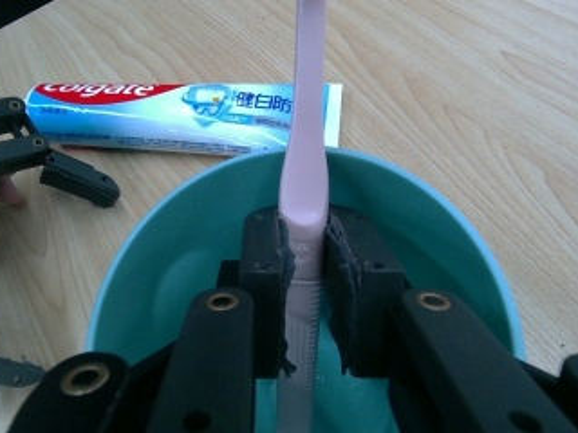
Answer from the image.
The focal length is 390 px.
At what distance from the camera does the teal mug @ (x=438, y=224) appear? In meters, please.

0.100 meters

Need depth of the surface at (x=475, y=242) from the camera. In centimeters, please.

8.8 centimeters

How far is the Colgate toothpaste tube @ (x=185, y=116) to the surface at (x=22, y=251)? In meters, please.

0.124 meters

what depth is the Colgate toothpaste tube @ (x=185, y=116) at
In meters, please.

0.216 meters

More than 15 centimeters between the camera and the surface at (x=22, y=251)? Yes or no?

Yes

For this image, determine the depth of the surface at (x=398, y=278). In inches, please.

3.1 inches

